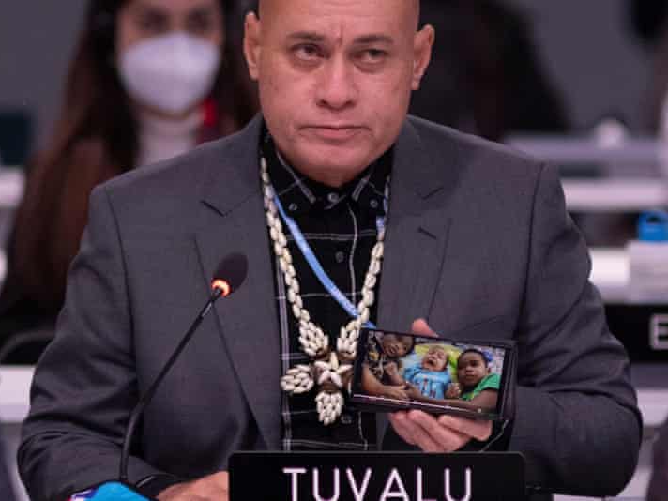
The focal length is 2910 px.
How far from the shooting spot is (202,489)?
3452 mm

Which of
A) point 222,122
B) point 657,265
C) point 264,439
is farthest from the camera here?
point 222,122

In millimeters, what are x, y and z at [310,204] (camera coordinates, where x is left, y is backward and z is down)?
(34, -4105, -64)

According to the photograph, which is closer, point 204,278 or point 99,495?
point 99,495

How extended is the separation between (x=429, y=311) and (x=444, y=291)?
4 centimetres

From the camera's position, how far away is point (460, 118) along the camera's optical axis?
1021 centimetres

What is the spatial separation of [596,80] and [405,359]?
16.6 meters

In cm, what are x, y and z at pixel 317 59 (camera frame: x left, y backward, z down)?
(2, -381, -25)

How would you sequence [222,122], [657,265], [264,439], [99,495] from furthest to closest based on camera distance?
[222,122], [657,265], [264,439], [99,495]

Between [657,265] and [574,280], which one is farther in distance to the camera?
[657,265]

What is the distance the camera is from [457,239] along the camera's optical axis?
408 centimetres

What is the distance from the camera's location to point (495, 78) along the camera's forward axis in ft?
37.9

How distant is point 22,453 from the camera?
391cm

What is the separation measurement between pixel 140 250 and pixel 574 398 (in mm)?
633

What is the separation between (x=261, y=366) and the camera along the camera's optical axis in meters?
3.92

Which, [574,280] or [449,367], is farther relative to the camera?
[574,280]

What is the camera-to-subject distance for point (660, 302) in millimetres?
5339

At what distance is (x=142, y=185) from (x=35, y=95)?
15674mm

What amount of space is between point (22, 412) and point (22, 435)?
3.12 feet

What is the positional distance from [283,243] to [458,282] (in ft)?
0.84

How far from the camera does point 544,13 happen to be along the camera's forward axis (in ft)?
63.9

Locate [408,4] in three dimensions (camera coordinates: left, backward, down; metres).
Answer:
(-0.10, -3.86, -0.33)

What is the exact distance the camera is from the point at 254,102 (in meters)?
7.20
